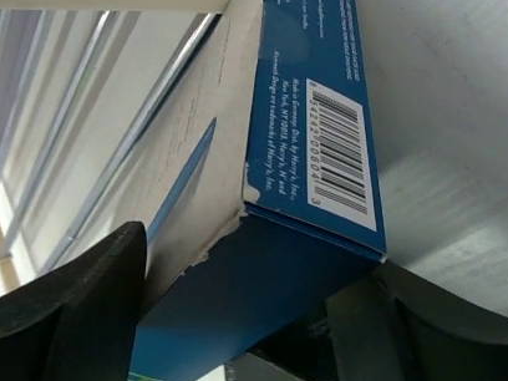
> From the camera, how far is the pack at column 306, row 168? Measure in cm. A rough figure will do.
Roughly 10 cm.
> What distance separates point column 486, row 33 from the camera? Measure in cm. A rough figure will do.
Its depth is about 14 cm.
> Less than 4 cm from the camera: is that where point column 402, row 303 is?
No.
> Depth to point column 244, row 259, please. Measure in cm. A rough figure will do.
Approximately 10 cm.
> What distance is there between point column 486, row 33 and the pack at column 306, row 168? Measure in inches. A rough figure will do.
That's roughly 3 in.
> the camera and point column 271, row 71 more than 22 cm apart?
No.
